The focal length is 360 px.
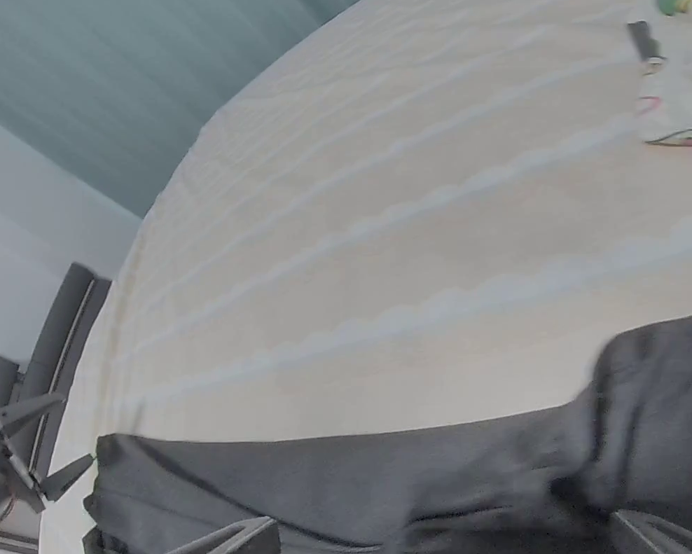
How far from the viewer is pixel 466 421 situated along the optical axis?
0.128 meters

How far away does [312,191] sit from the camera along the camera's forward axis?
329 millimetres

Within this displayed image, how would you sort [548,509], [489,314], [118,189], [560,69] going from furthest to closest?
[118,189]
[560,69]
[489,314]
[548,509]

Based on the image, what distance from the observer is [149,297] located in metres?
0.567

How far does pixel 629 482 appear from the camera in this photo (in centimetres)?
6.9

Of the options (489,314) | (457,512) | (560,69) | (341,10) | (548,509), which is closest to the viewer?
(548,509)

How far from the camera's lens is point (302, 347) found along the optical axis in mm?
223

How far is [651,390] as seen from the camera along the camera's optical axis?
0.078m

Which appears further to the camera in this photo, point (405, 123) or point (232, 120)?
point (232, 120)

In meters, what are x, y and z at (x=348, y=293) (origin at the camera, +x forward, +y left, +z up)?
(0.219, -0.001, -0.009)

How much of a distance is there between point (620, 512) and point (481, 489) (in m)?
0.048

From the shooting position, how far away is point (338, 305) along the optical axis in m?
0.219

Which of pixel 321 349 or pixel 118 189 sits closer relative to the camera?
pixel 321 349

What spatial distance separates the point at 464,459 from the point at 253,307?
0.215 m

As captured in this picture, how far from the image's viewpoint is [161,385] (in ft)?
1.179

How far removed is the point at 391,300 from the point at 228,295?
0.197 meters

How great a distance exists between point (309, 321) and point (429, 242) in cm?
9.0

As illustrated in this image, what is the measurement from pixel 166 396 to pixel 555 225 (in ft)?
1.184

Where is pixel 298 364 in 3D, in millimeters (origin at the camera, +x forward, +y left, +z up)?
(217, 29, -52)

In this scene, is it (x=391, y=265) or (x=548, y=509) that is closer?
(x=548, y=509)

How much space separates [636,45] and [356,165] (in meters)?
0.219

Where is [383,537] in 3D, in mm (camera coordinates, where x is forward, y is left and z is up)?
(116, -10, -98)

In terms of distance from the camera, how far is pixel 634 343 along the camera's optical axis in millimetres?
89
